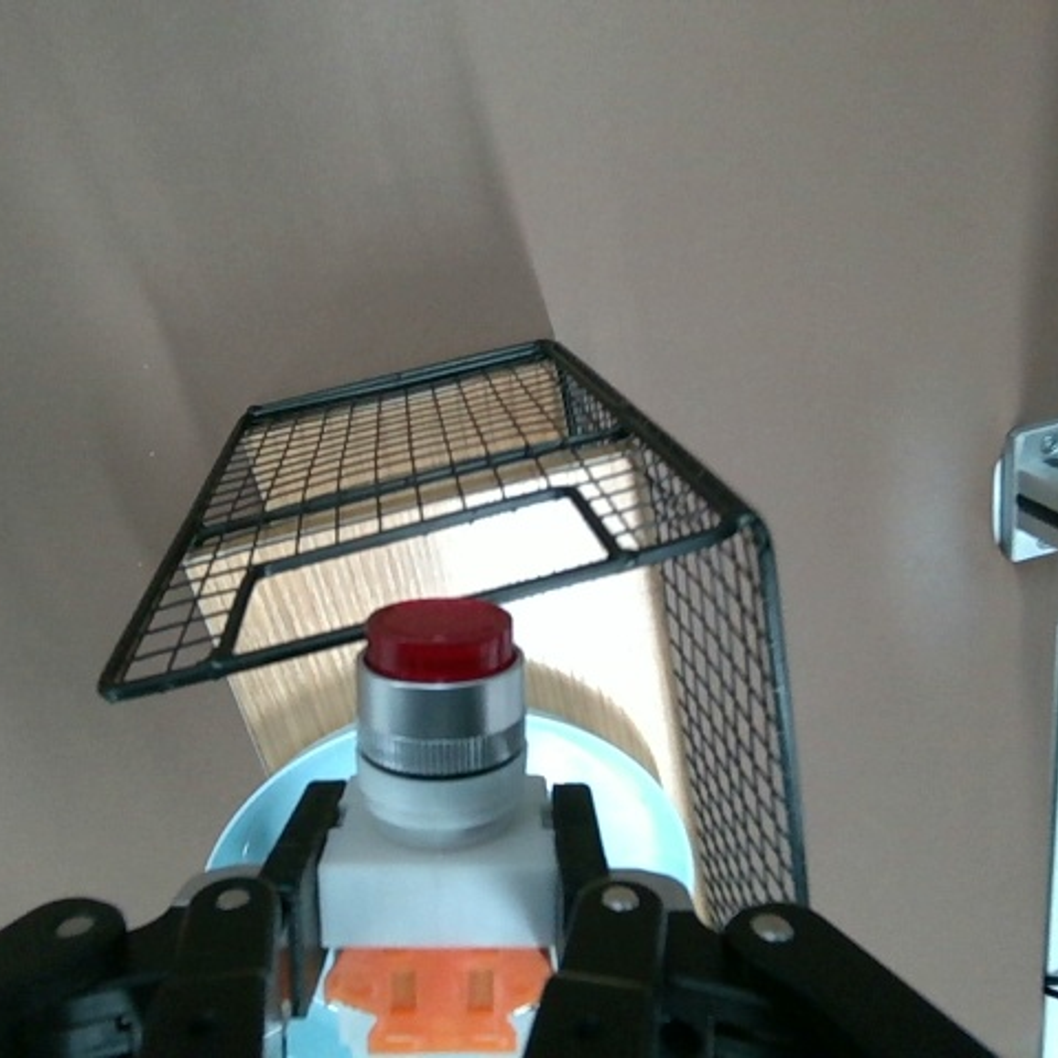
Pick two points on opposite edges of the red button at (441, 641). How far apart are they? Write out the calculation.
Physical span ≈ 2.3 cm
Opposite edges: (369, 641), (512, 641)
Apparent span = 512 - 369 = 143 px
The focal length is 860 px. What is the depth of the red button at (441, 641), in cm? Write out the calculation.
Depth = focal length × physical span / apparent span = 860 × 2.3 / 143 = 13.8 cm
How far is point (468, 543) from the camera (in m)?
0.281
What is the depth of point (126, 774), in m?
0.480
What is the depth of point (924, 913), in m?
0.608
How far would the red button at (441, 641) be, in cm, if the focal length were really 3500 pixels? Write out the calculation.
Depth = focal length × physical span / apparent span = 3500 × 2.3 / 143 = 56.3 cm
